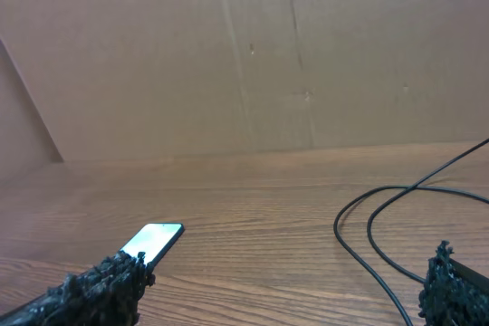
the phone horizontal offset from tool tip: left 20.0 centimeters
